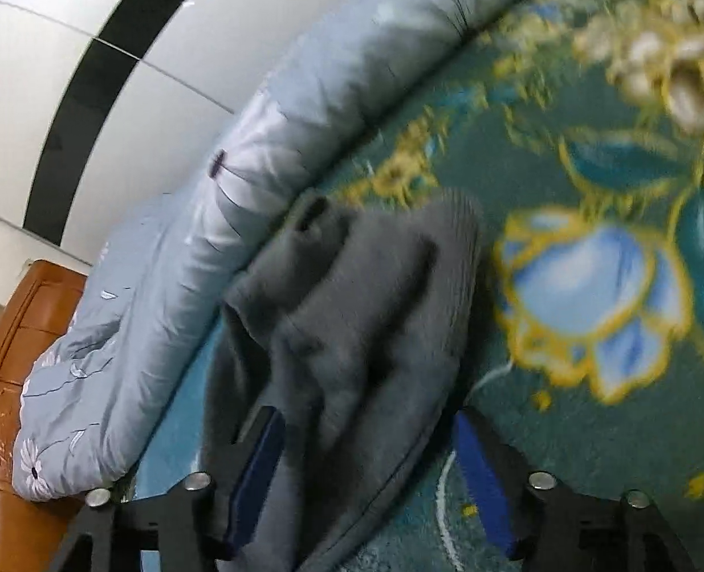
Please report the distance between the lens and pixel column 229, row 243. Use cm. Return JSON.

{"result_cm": 32.7}

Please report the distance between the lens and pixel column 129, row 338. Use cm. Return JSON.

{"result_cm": 55.7}

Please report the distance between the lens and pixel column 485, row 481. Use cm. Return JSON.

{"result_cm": 7.4}

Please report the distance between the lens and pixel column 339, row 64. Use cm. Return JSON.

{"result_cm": 24.8}

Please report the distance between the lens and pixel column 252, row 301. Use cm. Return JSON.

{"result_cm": 14.0}

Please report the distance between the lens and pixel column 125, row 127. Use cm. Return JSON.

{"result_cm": 119.8}

